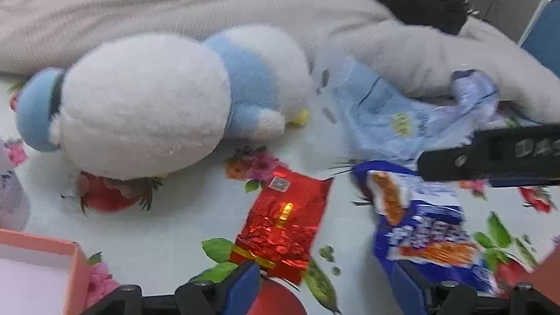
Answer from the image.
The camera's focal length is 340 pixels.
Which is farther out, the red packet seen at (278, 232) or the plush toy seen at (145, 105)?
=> The red packet
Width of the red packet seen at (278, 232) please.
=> 53 millimetres
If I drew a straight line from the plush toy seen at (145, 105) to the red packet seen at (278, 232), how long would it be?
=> 128 millimetres
